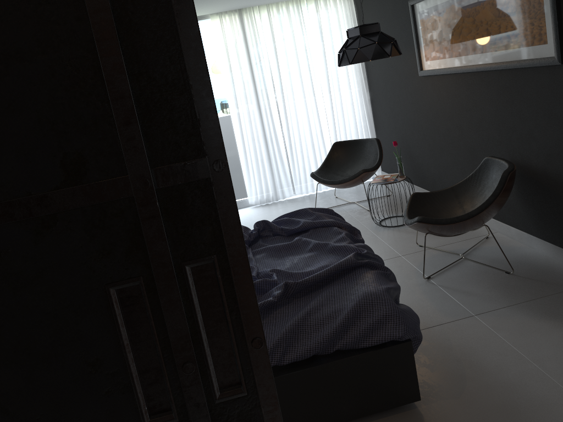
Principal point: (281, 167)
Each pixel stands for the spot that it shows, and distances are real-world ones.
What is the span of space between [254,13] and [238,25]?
24cm

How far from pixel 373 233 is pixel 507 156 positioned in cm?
141

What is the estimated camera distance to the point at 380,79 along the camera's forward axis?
19.5 ft

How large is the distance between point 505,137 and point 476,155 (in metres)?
0.48

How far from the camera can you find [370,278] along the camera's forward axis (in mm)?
2409

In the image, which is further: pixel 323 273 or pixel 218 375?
pixel 323 273

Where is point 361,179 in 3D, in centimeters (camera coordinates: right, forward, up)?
(86, 524, -13)

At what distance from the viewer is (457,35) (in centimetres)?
399

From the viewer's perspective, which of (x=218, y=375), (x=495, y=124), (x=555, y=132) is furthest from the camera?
(x=495, y=124)

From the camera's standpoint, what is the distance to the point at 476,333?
269 cm

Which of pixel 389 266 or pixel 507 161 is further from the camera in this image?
pixel 389 266

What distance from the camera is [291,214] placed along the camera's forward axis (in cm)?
344

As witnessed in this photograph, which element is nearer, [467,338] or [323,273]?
[323,273]

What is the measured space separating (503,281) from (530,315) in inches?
17.9

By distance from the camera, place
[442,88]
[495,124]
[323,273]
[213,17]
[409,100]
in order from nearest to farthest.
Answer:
[323,273]
[495,124]
[442,88]
[409,100]
[213,17]

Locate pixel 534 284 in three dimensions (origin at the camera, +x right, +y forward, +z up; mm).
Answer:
(1605, 3079, -744)

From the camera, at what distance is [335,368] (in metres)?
2.11

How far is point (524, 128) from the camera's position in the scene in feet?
11.2

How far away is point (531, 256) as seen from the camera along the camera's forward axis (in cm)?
347

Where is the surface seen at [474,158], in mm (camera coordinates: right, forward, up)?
(1652, 4152, 78)

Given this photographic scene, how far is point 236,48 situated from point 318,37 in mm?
1067

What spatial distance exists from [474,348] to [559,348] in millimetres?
396

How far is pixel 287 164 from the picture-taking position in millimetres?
6370
